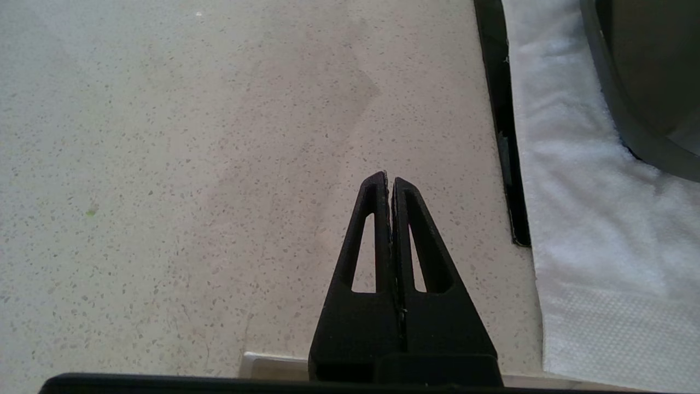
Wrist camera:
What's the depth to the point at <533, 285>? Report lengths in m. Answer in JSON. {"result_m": 0.291}
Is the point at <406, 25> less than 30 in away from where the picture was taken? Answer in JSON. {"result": true}
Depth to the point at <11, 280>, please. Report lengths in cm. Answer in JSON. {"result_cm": 28.4}
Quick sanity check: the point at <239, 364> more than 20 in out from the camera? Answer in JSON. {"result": false}
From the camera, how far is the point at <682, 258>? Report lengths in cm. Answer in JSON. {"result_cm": 29.3}
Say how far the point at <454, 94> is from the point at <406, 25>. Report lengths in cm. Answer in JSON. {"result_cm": 13.2}
